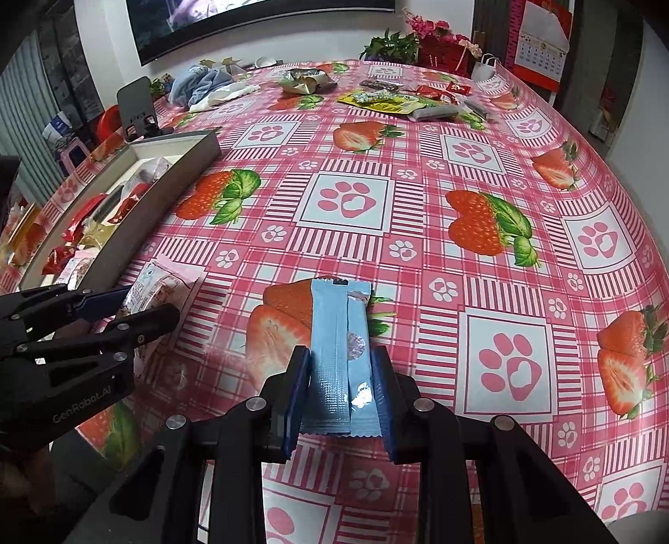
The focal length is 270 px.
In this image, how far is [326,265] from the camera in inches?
7.13

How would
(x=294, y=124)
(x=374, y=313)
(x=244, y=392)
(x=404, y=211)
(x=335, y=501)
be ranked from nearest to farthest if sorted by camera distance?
(x=335, y=501)
(x=244, y=392)
(x=374, y=313)
(x=404, y=211)
(x=294, y=124)

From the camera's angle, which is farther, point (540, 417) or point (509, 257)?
point (509, 257)

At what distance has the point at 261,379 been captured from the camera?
0.139 metres

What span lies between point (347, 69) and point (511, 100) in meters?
0.367

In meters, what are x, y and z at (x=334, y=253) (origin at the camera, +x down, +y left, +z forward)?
(-0.013, 0.000, 0.187)

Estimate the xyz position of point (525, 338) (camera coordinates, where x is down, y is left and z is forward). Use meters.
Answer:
(0.042, -0.125, 0.139)

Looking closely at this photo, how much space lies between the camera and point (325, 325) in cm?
12.3

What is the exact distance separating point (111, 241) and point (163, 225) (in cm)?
5.9

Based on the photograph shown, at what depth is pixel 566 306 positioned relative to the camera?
0.480 feet

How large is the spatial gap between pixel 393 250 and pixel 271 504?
17.7cm

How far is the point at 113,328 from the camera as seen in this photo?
10.1cm

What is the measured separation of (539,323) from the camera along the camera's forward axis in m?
0.143

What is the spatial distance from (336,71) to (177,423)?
0.671 metres

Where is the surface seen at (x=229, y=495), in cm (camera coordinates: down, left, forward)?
(4.8, 2.3, 3.9)

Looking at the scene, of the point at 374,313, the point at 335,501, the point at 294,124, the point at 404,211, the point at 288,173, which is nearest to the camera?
the point at 335,501

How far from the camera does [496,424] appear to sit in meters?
0.058

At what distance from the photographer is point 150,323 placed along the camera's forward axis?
0.409 ft

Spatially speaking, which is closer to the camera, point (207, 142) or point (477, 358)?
point (477, 358)

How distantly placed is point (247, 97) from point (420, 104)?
1.062ft

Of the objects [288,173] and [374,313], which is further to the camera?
[288,173]

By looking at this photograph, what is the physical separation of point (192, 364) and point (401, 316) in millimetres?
134

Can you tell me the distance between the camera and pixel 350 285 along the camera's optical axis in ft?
0.523
